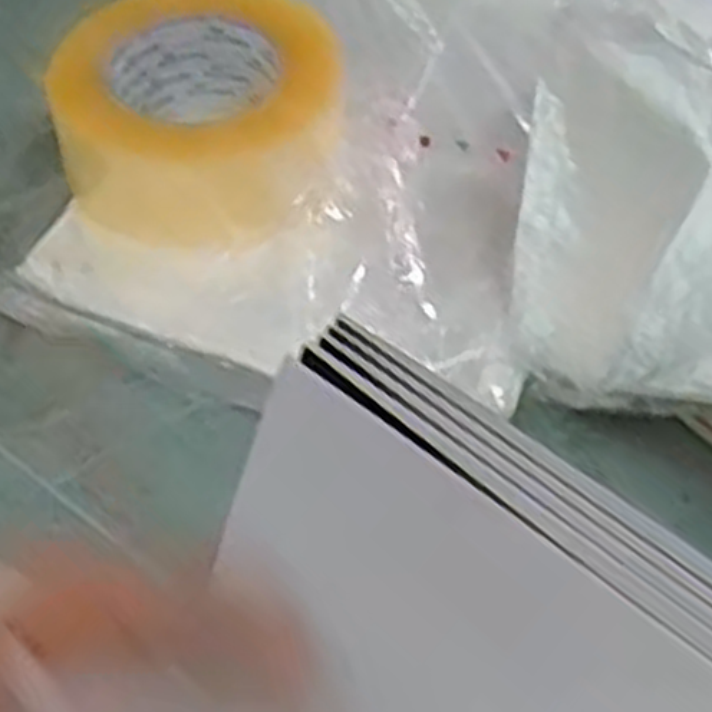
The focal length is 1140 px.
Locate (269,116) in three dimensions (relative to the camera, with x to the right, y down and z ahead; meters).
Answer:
(-0.039, -0.107, 0.512)

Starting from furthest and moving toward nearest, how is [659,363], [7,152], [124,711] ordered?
[7,152]
[659,363]
[124,711]

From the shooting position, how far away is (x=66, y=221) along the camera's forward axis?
51.6 centimetres

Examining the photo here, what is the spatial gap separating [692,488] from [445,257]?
14.4cm

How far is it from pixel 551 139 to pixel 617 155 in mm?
33

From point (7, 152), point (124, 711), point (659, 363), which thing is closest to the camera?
point (124, 711)

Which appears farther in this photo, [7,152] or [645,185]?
[7,152]

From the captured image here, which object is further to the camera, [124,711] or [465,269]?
[465,269]

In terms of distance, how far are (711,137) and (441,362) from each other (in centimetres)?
13.6

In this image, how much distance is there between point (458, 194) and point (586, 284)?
10.1cm

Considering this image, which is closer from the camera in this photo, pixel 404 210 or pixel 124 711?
pixel 124 711

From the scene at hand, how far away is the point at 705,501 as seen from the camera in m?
0.454

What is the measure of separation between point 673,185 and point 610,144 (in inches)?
1.46

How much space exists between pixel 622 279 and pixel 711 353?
0.159ft

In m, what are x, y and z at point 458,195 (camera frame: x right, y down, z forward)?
(0.047, -0.075, 0.538)

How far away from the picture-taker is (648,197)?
0.439 m

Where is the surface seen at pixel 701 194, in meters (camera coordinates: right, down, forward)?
(0.123, -0.058, 0.420)

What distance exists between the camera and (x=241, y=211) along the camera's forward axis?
20.10 inches

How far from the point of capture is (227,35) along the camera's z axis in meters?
0.560

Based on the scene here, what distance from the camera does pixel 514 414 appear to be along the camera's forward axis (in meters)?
0.469

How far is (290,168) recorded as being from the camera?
0.502m

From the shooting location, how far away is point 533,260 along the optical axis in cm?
48.2

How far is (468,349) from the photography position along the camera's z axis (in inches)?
19.06
